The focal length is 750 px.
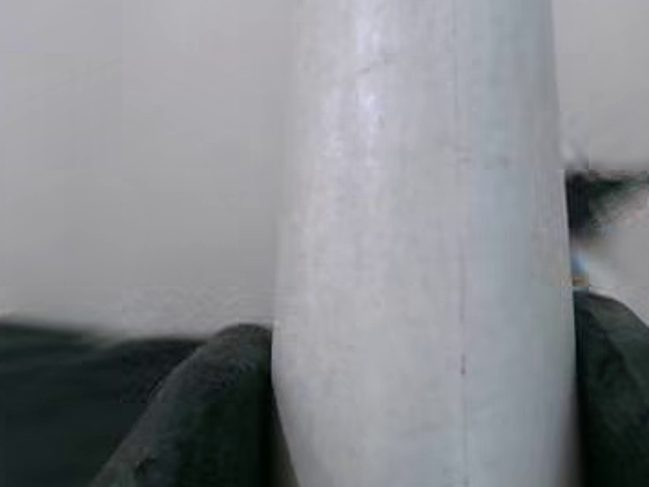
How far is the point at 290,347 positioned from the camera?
0.259ft

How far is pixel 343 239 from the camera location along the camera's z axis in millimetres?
77

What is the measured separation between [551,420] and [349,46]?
1.76 inches

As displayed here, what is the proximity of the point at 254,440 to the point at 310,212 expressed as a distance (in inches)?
0.96

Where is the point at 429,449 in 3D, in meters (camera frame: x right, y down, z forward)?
(0.010, 0.019, 0.068)

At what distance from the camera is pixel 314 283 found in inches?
3.07

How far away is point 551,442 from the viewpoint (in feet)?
0.234

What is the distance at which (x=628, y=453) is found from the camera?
2.61 inches

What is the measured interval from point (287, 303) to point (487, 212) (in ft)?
0.078

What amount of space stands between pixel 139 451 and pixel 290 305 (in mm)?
22

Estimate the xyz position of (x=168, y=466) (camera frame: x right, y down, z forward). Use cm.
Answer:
(-1.3, 1.9, 6.5)

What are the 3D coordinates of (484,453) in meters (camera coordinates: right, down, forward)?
(0.015, 0.020, 0.068)

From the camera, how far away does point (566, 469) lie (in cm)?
7.2

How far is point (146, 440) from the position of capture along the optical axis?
2.71 inches

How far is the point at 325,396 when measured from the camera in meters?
0.074

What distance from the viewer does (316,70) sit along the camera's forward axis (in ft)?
0.274
